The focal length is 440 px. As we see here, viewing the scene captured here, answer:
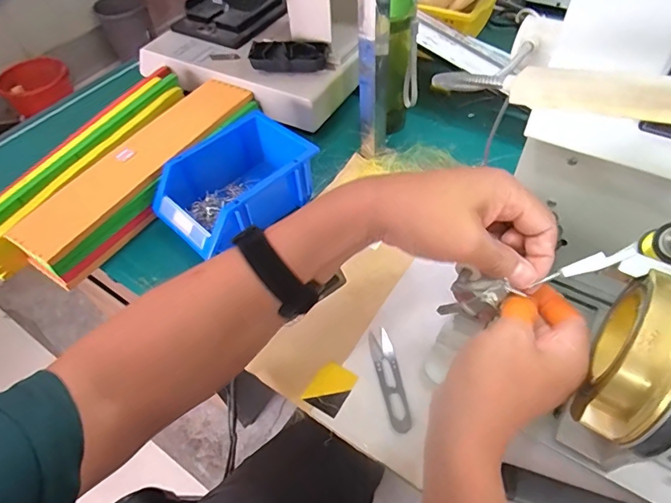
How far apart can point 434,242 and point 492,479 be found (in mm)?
148

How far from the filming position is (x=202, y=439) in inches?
46.32

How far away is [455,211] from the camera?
0.287 m

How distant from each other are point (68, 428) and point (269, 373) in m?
0.197

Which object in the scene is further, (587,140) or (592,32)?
(587,140)

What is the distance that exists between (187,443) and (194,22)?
3.369ft

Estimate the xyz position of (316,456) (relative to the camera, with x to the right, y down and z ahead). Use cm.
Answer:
(-2.5, 27.5, 58.5)

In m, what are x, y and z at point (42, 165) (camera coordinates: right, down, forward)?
(-0.382, -0.112, 0.569)

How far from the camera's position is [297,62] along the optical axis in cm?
63.9

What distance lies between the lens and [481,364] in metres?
0.276

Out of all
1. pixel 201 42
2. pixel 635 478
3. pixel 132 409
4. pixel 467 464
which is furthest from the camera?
pixel 201 42

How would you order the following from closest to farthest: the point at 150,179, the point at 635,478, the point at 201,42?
the point at 635,478 → the point at 150,179 → the point at 201,42

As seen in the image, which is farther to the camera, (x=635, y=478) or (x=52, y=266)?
(x=52, y=266)

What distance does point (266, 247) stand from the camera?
314mm

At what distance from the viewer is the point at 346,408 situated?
41.3cm

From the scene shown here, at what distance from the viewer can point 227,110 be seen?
0.644 metres

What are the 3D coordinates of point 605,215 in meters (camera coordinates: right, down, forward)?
(0.241, -0.032, 0.390)

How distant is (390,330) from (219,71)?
0.528m

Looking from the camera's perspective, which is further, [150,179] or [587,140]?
[150,179]

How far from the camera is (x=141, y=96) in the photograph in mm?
673

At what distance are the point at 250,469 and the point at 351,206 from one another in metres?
0.472

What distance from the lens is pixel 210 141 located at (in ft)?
1.846

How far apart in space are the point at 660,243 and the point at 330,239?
0.692 feet
